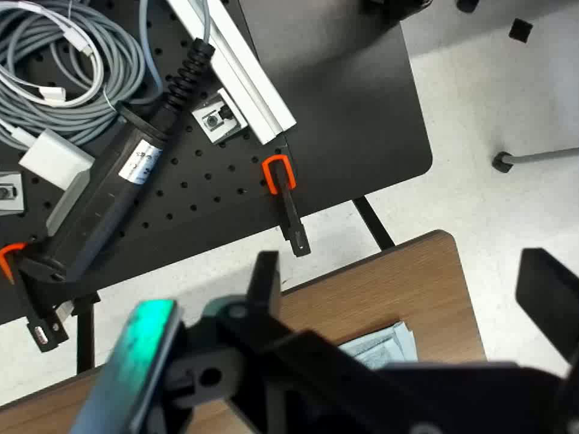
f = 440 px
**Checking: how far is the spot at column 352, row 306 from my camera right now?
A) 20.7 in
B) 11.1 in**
A

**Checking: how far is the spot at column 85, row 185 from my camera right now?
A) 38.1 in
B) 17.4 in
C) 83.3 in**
B

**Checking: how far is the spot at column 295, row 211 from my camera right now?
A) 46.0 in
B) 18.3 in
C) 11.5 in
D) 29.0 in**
B

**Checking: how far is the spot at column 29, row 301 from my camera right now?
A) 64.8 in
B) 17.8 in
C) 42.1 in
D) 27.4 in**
B

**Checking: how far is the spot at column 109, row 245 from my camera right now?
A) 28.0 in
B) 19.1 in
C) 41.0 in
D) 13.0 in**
B

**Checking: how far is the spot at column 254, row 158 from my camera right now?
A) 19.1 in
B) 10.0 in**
A

